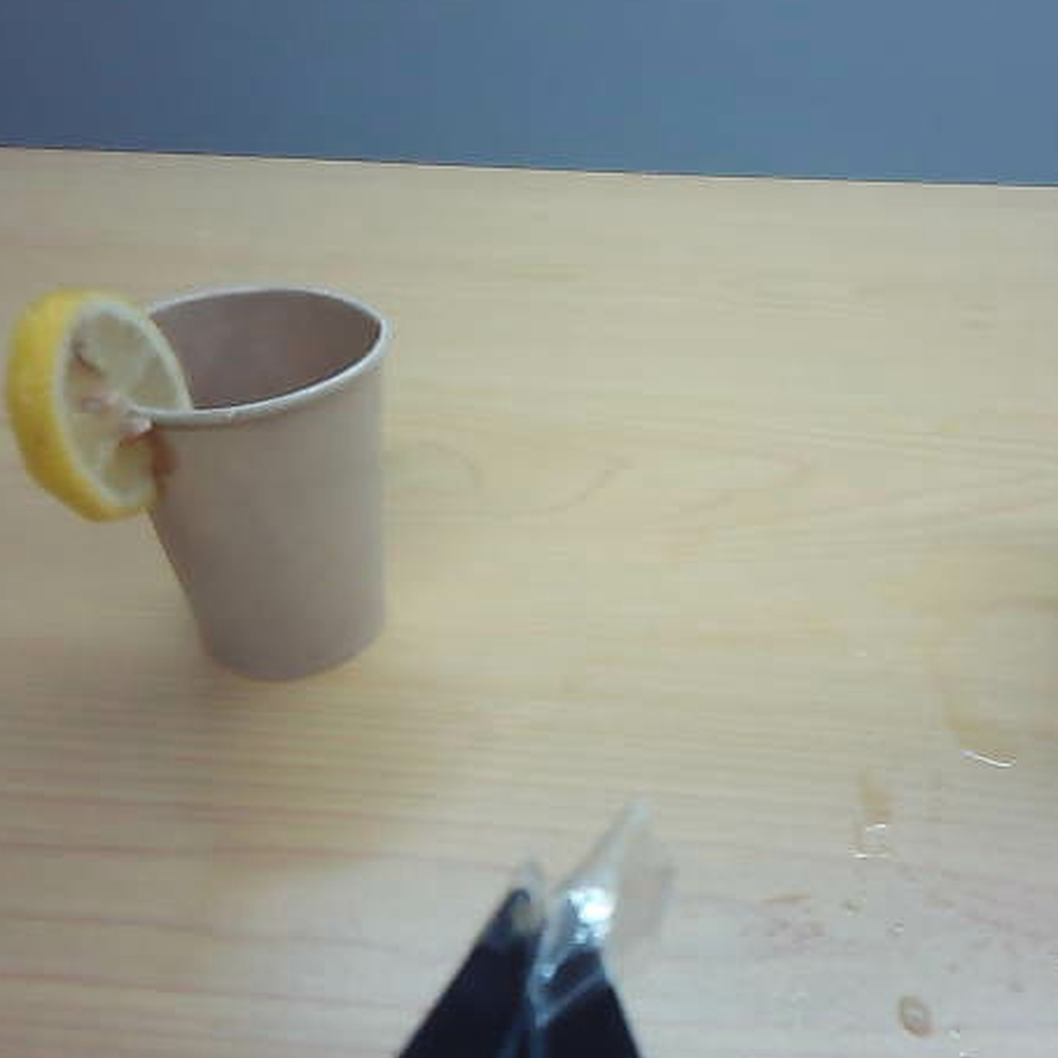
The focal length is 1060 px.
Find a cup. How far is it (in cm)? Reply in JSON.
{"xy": [267, 505], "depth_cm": 26.9}
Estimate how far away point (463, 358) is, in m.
0.482
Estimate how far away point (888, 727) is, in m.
0.295
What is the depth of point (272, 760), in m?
0.282
